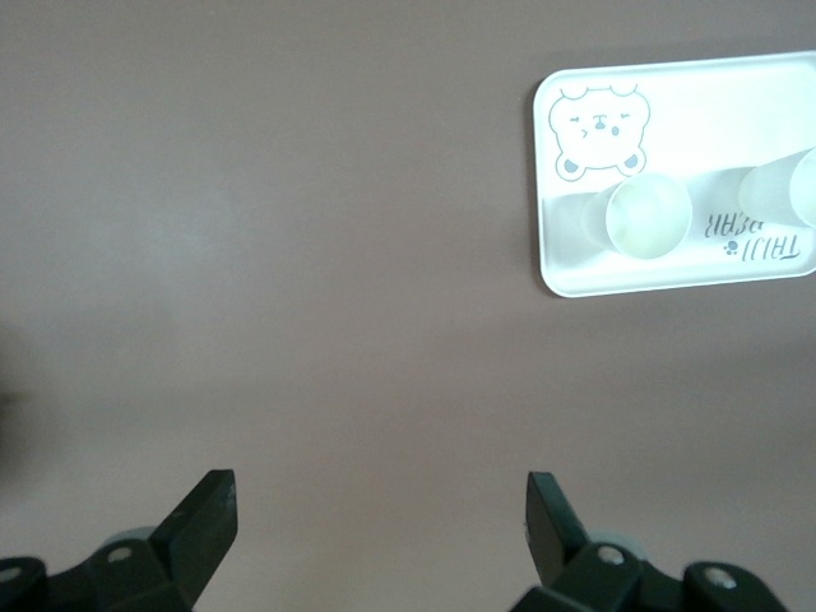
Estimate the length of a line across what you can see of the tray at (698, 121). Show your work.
Physical size ≈ 22.3 cm
Edge pixels: (670, 63), (687, 286)
Size in pixels = √((687 - 670)² + (286 - 63)²) = 224 px
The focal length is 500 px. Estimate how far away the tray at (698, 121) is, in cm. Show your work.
Distance from the camera = focal length · physical size / size in pixels = 500 · 22.3 / 224 = 49.8 cm
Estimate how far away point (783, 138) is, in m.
0.500
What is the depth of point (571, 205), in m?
0.502
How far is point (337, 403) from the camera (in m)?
0.522
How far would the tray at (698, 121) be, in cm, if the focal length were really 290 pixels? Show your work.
Distance from the camera = focal length · physical size / size in pixels = 290 · 22.3 / 224 = 28.9 cm
